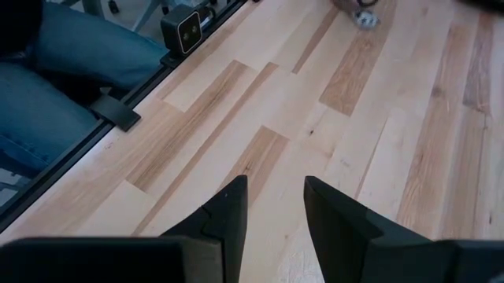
Side offset from my fingertips to the brown strip at (340, 97)? Roughly is fine.
Around 109 millimeters to the right.
After going 100 millimeters forward, am I still short of the brown strip at (340, 97)? Reply YES or NO.
YES
